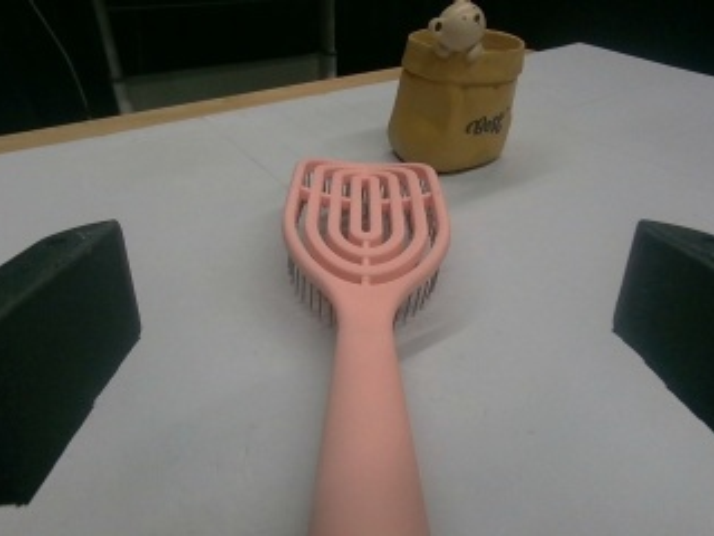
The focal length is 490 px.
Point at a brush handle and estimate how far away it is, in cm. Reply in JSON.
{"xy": [367, 499], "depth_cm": 11.2}
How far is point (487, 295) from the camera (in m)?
0.227
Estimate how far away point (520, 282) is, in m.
0.236
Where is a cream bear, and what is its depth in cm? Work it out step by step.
Pixel: (458, 27)
Edge pixels: (431, 30), (483, 30)
Size in pixels = 483 - 431 = 52 px
Physical size ~ 2.9 cm
Distance = focal length * physical size / size in pixels = 490 * 2.9 / 52 = 27.3 cm
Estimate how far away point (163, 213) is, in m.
0.279
